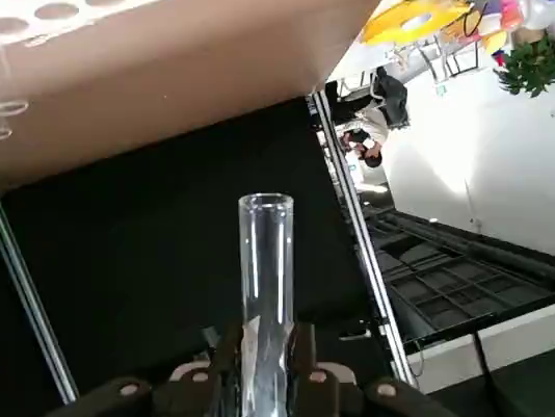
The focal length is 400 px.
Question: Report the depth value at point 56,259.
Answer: 4.6ft

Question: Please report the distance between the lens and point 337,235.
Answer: 4.8ft

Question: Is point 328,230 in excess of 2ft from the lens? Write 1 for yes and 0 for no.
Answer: 1

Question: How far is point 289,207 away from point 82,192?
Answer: 4.7ft

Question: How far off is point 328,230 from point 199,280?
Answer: 1.6ft

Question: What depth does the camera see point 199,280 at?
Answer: 4.7ft

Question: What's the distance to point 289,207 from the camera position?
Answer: 0.4ft

